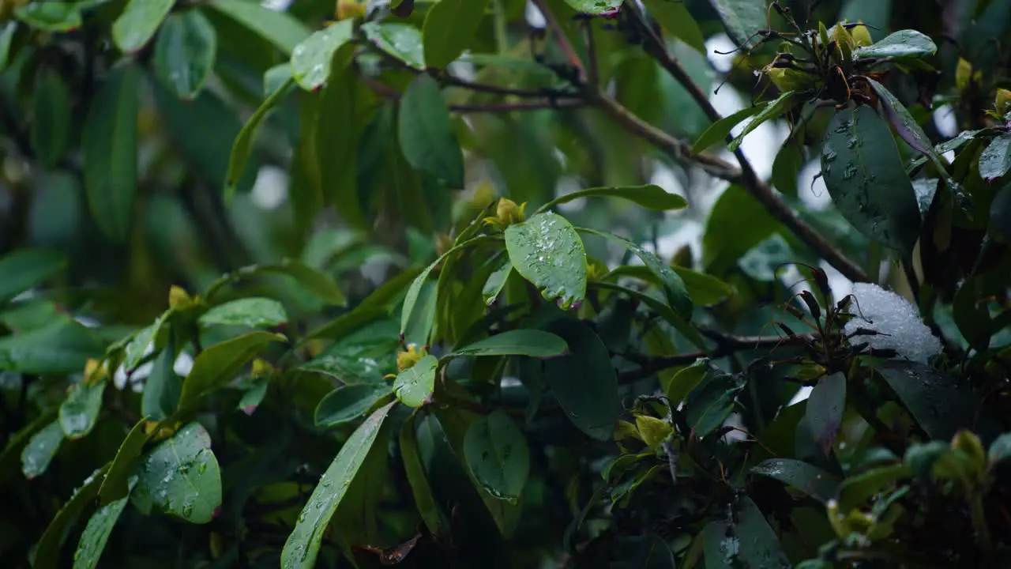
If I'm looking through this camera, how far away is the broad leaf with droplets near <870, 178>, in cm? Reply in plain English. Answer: The broad leaf with droplets near <870, 178> has a depth from the camera of 77.3 cm.
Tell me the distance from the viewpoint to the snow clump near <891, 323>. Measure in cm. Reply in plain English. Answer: The estimated depth of the snow clump near <891, 323> from the camera is 83.1 cm.
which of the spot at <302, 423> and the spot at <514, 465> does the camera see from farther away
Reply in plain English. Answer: Measured from the camera, the farther of the spot at <302, 423> and the spot at <514, 465> is the spot at <302, 423>.
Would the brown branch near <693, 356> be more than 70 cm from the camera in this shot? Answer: yes
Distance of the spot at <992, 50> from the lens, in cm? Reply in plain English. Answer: The range from the camera to the spot at <992, 50> is 93.6 cm.
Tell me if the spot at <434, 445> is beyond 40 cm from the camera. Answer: yes
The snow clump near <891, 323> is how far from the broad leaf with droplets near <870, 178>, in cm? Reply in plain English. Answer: The real-world distance between the broad leaf with droplets near <870, 178> and the snow clump near <891, 323> is approximately 10.6 cm.
